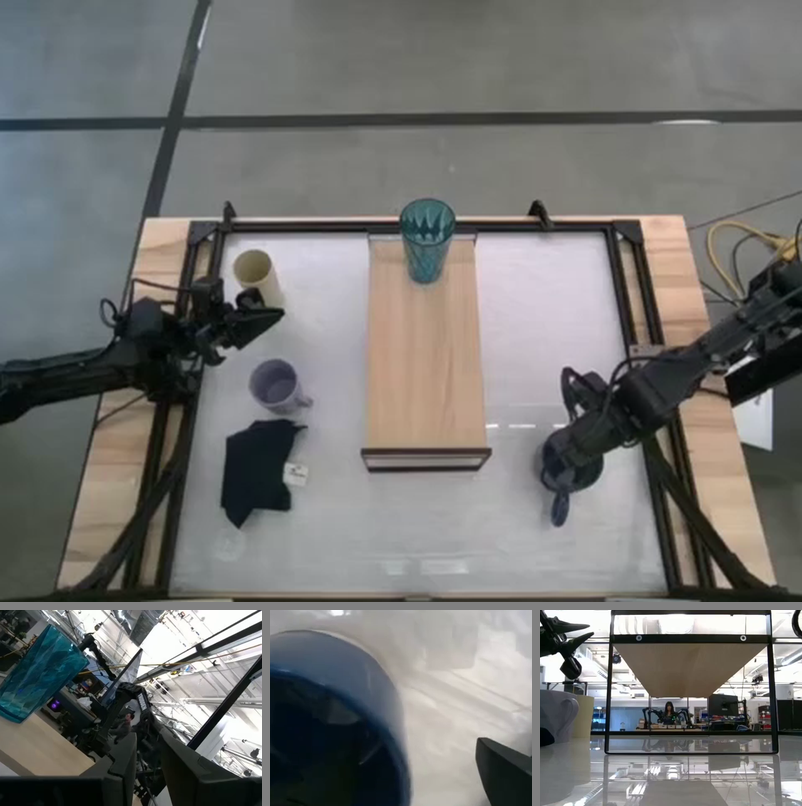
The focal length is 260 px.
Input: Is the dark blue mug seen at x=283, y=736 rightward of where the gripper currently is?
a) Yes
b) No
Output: b
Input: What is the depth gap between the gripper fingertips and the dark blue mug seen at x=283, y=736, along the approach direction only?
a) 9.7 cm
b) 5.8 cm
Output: b
